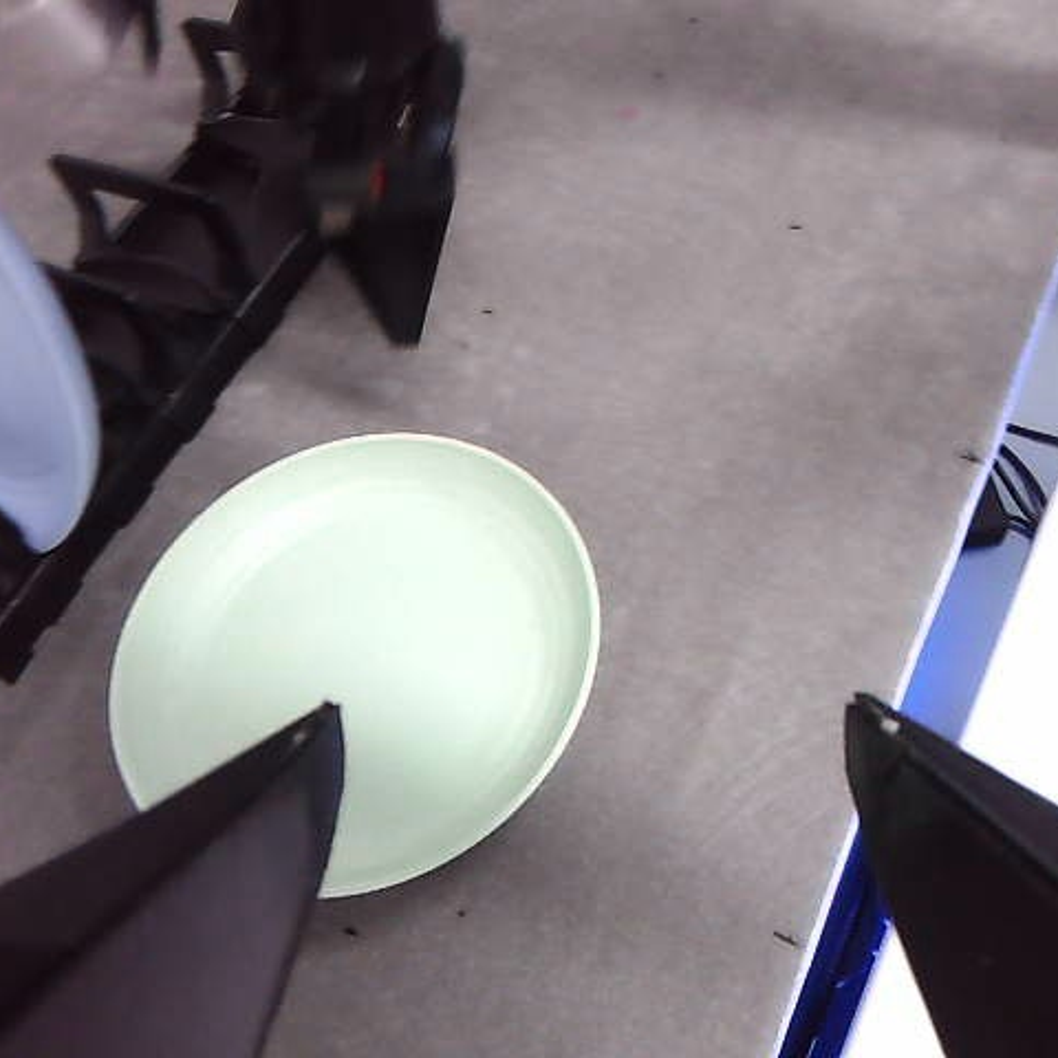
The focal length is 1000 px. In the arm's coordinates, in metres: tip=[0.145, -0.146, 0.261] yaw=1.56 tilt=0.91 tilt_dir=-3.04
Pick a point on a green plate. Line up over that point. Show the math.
Green plate: at (400, 578)
Going straight down, the gripper lands at: (709, 986)
Error right in the image ≈ -0.125 m
Error up in the image ≈ 0.167 m
Image right, in the arm's axes = (cos(yaw), sin(yaw)) = (cos(1.56), sin(1.56)) = (0.011, 1.000)
Image up, in the arm's axes = (-sin(yaw), cos(yaw)) = (-1.000, 0.011)
Move = error right · image right + error up · image up = -0.125 · (0.011, 1.000) + 0.167 · (-1.000, 0.011) = (-0.168, -0.123) m
Target = tip + move = (0.145, -0.146) + (-0.168, -0.123) = (-0.023, -0.269) m
Length of the move = √((-0.168)² + (-0.123)²) = 0.208 m
Lined up before moving (within 0.02 m)? 0.208 ≥ 0.02, so no
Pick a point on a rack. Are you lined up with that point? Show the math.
Rack: at (318, 159)
Going straight down, the gripper lands at: (709, 986)
Error right in the image ≈ -0.124 m
Error up in the image ≈ 0.281 m
Image right, in the arm's axes = (cos(yaw), sin(yaw)) = (cos(1.56), sin(1.56)) = (0.011, 1.000)
Image up, in the arm's axes = (-sin(yaw), cos(yaw)) = (-1.000, 0.011)
Move = error right · image right + error up · image up = -0.124 · (0.011, 1.000) + 0.281 · (-1.000, 0.011) = (-0.282, -0.121) m
Target = tip + move = (0.145, -0.146) + (-0.282, -0.121) = (-0.137, -0.267) m
Length of the move = √((-0.282)² + (-0.121)²) = 0.307 m
Lined up (within 0.02 m)? 0.307 ≥ 0.02, so no
